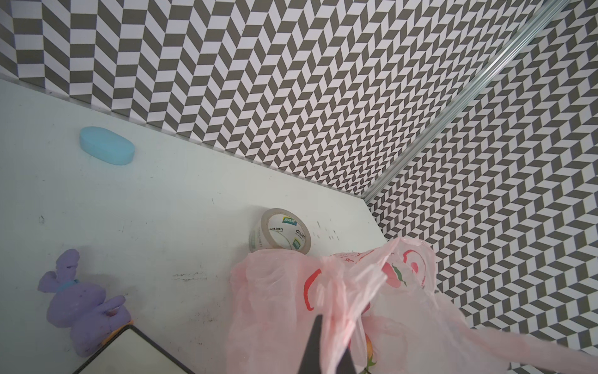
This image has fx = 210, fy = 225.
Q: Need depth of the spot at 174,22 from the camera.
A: approximately 37.4 centimetres
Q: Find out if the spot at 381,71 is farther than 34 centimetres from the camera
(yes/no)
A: yes
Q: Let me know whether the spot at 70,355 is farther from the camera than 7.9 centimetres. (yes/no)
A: yes
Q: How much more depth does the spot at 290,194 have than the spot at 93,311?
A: approximately 35.5 centimetres
